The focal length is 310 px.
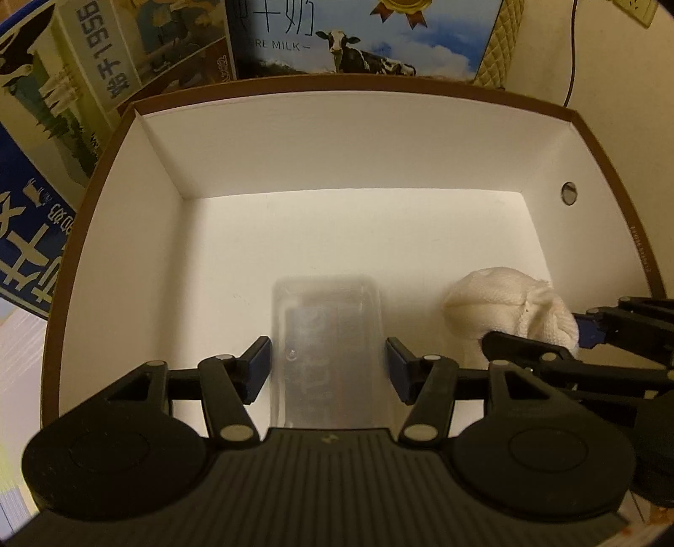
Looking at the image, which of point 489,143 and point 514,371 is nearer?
point 514,371

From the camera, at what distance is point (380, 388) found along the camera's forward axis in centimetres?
20.3

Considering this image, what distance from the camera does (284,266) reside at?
9.43 inches

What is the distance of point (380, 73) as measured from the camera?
0.233m

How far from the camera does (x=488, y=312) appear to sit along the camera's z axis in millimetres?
149

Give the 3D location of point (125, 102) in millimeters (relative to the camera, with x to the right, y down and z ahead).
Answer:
(-142, -115, 162)

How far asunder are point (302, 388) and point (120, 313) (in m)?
0.128

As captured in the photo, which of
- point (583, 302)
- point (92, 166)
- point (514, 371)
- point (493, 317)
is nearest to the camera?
point (514, 371)

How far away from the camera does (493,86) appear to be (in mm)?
523

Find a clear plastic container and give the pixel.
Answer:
[328, 337]

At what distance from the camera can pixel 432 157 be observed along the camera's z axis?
233mm

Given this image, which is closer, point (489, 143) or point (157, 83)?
point (157, 83)

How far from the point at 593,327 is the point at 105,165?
0.288 metres

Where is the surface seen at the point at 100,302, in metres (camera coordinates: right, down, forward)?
(-0.125, 0.019, 0.137)

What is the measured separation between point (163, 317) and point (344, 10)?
27.8 cm

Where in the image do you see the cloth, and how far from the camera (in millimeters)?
[505, 307], 145 millimeters

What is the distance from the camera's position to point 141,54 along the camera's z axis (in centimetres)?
14.7

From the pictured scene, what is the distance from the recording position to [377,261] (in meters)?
0.243
